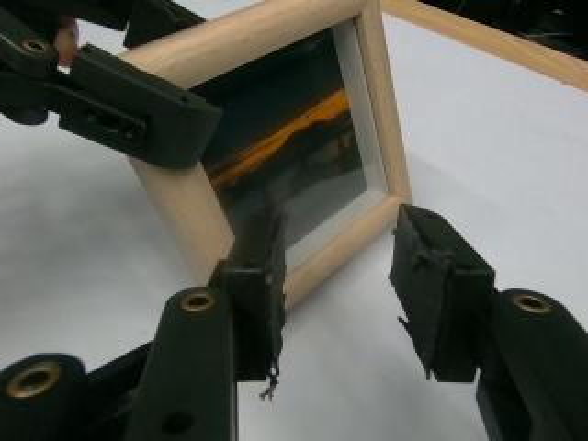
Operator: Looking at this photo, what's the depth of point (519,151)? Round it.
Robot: Point (519,151) appears at a camera distance of 27 cm.
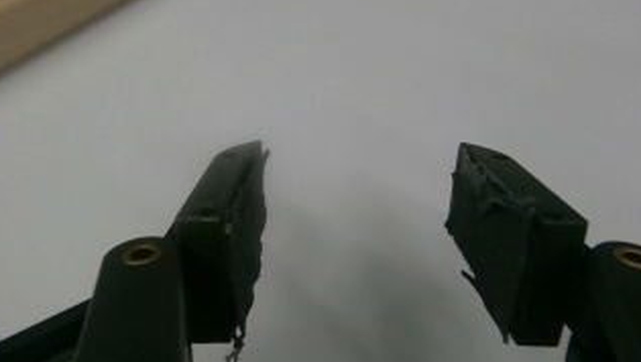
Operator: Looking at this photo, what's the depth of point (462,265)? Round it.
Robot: Point (462,265) appears at a camera distance of 15 cm.
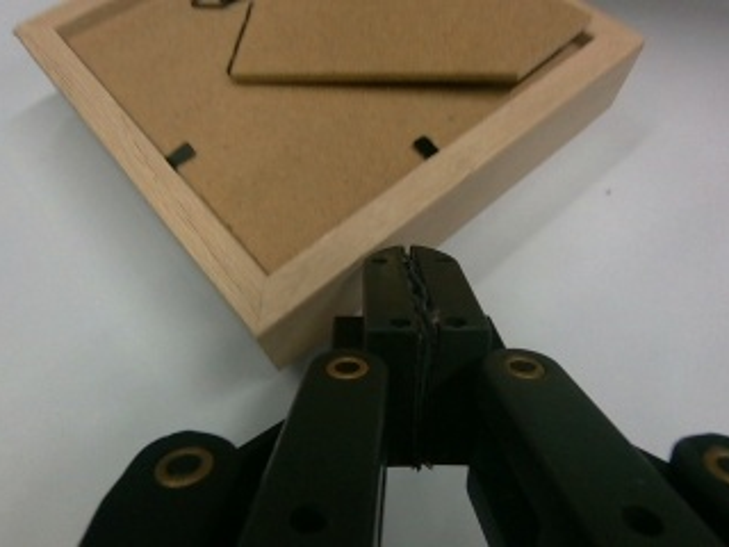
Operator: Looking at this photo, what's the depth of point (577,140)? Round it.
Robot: Point (577,140) appears at a camera distance of 14 cm.
